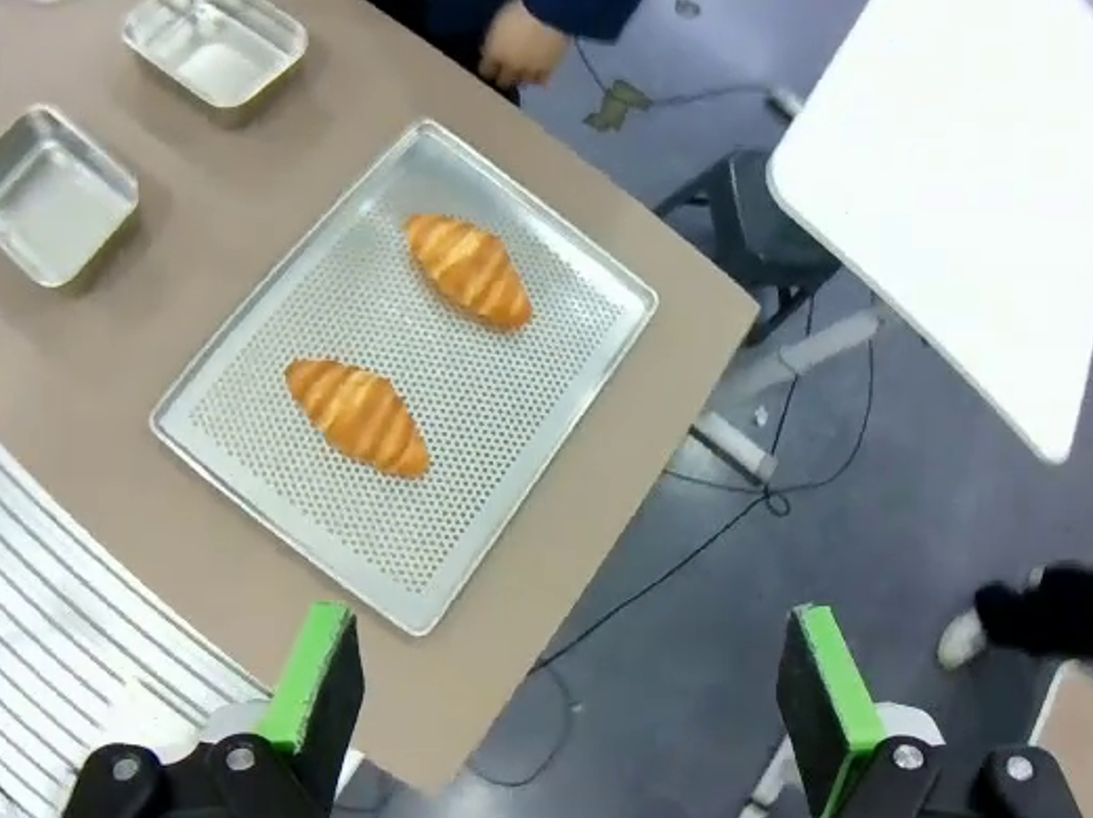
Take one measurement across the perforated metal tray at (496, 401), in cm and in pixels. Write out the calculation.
Real size ≈ 30.7 cm
Opposite edges: (278, 267), (540, 470)
Size in pixels = √((540 − 278)² + (470 − 267)²) = 331 px
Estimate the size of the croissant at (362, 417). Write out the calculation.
Real size ≈ 12.3 cm
Opposite edges: (320, 361), (406, 476)
Size in pixels = √((406 − 320)² + (476 − 361)²) = 144 px
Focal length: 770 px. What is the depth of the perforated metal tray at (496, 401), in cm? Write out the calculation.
Depth = focal length × real size / size in pixels = 770 × 30.7 / 331 = 71.4 cm
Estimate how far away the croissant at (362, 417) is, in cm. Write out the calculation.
Depth = focal length × real size / size in pixels = 770 × 12.3 / 144 = 65.8 cm
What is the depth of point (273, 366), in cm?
64.0
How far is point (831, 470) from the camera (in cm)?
182.6
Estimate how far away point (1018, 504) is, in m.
2.010
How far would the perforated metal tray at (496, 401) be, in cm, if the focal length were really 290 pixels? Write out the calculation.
Depth = focal length × real size / size in pixels = 290 × 30.7 / 331 = 26.9 cm
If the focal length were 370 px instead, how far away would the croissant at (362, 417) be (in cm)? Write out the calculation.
Depth = focal length × real size / size in pixels = 370 × 12.3 / 144 = 31.6 cm
